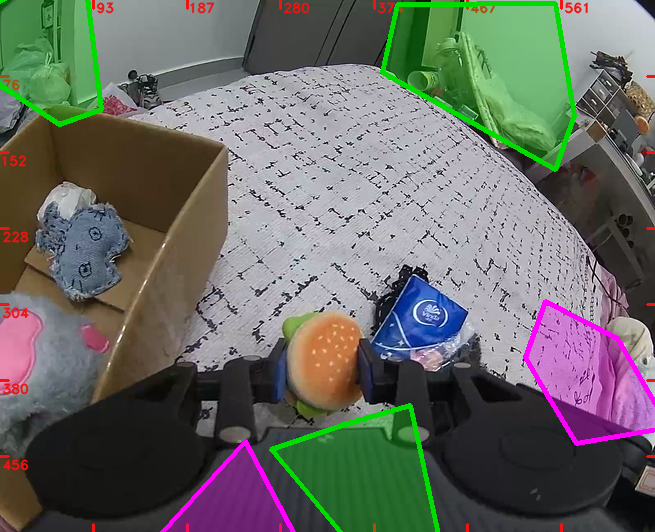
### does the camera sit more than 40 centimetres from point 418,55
Yes.

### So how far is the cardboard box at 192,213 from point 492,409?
12.9 centimetres.

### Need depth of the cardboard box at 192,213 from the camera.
12.0 centimetres.

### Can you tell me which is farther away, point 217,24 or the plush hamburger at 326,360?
Point 217,24.

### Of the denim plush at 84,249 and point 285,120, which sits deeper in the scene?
Point 285,120.

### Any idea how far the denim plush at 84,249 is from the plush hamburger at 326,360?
15.9 centimetres.

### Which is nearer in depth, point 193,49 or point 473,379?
Point 473,379.

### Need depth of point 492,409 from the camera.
6.3 centimetres.

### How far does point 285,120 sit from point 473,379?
34.0 centimetres.

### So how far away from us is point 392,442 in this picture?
5.9 centimetres.

